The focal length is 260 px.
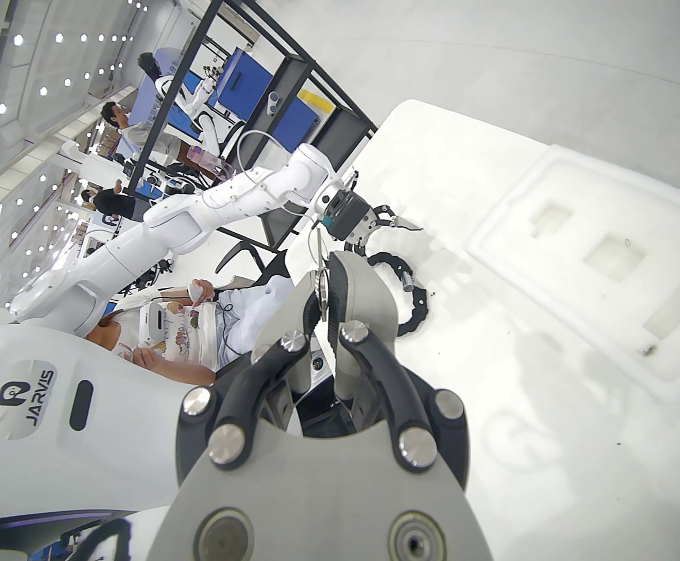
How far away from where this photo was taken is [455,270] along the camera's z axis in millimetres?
458

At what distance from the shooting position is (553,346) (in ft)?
1.08

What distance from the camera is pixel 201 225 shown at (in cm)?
52.0

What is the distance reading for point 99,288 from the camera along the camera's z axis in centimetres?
50.6

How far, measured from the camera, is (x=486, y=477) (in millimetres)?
336

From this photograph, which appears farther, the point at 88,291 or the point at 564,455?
the point at 88,291

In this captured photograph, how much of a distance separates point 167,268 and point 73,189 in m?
2.64

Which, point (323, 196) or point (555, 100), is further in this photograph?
point (555, 100)

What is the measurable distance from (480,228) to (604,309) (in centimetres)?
19.2

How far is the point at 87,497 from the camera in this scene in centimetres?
29.0

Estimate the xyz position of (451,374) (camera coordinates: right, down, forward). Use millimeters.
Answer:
(197, 177, 412)

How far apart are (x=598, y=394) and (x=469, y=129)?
1.672ft

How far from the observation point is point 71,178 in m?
4.73

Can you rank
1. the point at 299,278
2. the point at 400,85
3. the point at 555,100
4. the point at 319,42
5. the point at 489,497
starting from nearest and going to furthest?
the point at 489,497 → the point at 299,278 → the point at 555,100 → the point at 400,85 → the point at 319,42

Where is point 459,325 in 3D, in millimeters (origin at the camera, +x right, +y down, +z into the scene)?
(216, 98, 426)

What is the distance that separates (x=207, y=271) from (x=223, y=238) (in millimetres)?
476

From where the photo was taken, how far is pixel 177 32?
4427 millimetres

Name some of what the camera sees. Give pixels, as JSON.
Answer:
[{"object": "chain", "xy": [421, 309]}, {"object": "small metal key", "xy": [320, 265]}]
